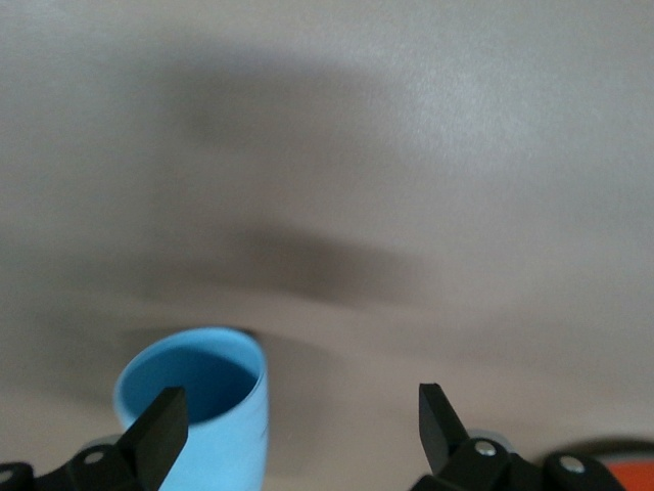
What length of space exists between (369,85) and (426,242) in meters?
0.087

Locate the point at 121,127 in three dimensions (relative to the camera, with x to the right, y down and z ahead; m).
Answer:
(-0.109, -0.062, 0.205)

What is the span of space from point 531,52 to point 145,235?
0.220 meters

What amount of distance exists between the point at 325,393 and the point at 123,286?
143 millimetres

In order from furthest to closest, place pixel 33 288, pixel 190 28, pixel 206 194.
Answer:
pixel 33 288
pixel 206 194
pixel 190 28

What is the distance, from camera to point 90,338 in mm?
254

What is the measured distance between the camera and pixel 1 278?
24.2 centimetres

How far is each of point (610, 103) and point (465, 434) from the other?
0.171m

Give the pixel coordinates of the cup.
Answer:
(204, 414)

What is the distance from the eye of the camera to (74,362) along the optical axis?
26.2 centimetres

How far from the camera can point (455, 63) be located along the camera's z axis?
18.5 cm

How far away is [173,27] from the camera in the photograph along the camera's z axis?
186mm

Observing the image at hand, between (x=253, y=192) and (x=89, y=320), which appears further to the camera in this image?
(x=89, y=320)

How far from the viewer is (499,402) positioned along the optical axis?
25.2cm

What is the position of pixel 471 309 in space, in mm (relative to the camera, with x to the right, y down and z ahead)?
(83, 36, 230)

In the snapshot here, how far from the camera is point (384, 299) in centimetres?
23.1

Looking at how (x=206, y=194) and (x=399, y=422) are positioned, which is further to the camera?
(x=399, y=422)

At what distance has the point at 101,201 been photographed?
220 millimetres
